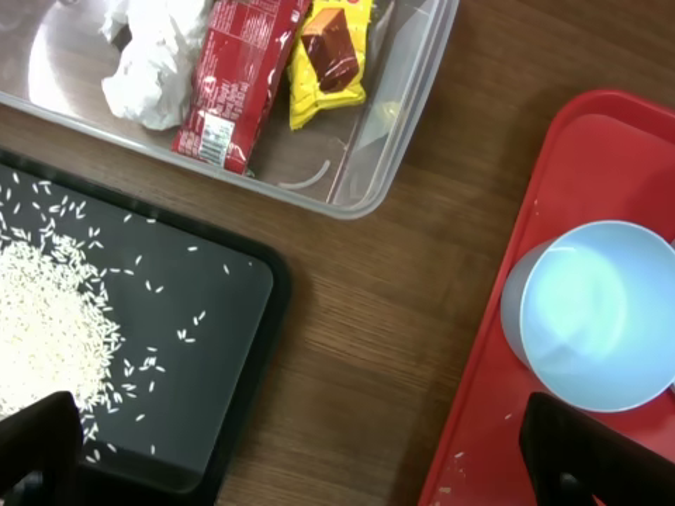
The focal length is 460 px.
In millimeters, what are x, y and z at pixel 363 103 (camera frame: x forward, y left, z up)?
(311, -17, 101)

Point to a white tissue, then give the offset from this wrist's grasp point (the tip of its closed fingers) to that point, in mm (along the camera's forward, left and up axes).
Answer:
(148, 56), offset (143, 94, 139)

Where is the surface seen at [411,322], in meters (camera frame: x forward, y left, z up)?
(0.321, -0.051, -0.048)

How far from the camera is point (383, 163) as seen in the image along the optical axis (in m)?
0.225

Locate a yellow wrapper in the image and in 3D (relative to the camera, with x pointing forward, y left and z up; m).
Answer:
[329, 56], at (0.266, 0.005, 0.114)

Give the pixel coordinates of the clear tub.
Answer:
(388, 155)

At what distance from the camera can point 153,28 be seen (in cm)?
24.3

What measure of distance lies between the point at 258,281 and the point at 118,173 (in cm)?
11.4

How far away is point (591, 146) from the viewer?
0.341m

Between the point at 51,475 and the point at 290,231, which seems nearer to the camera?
the point at 51,475

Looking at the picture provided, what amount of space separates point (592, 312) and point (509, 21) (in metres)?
0.216

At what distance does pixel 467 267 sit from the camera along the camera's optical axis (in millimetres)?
328

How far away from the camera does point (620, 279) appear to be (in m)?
0.335

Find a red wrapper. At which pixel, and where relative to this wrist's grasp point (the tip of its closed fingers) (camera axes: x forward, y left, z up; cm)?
(236, 78), offset (16.2, 5.0, 13.4)

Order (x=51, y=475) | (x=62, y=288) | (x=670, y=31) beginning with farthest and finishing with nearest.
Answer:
1. (x=670, y=31)
2. (x=62, y=288)
3. (x=51, y=475)

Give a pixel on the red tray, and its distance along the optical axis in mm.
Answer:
[585,155], 340 mm

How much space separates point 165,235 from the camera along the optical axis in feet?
0.943

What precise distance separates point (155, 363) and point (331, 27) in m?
0.232

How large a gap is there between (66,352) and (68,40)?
200mm

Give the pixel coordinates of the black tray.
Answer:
[234, 281]

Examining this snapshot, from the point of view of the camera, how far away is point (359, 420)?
1.032 ft

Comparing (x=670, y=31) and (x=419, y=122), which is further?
(x=670, y=31)

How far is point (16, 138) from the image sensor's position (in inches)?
10.81
